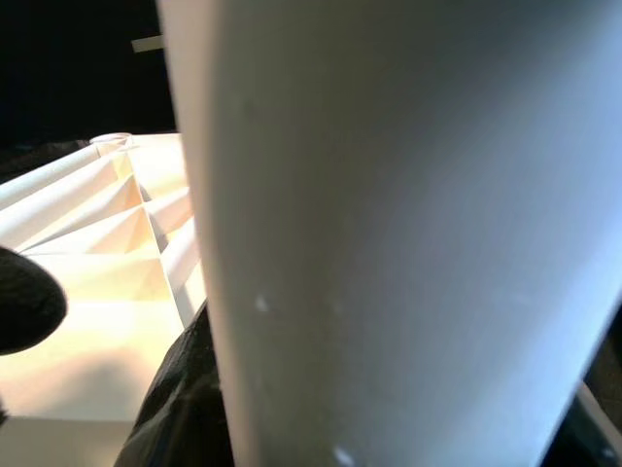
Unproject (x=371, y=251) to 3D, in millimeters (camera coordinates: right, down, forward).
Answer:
(7, 3, 49)

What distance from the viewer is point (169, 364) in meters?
0.066

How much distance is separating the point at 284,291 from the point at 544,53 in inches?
1.66

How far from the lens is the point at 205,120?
54 mm

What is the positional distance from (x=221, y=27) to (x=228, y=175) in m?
0.018

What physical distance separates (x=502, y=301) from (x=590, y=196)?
17 millimetres

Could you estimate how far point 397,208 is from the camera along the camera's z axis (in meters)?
0.047

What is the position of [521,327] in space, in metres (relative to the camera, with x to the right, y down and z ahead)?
(0.028, 0.014, 0.053)

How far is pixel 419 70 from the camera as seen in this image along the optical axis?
0.138ft

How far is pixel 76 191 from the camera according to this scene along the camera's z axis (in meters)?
0.350

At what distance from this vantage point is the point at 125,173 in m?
0.384

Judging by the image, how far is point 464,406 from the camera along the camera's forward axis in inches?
2.26

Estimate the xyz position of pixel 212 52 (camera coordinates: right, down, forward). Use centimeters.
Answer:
(-1.3, -2.2, 4.9)

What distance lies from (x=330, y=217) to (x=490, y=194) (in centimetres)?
1.9

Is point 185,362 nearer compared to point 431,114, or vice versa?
point 431,114

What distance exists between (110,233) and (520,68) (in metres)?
0.287

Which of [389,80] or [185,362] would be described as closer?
[389,80]

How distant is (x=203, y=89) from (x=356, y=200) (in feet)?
0.085

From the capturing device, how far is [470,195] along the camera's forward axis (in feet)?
0.152

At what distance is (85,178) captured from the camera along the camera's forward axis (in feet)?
1.230
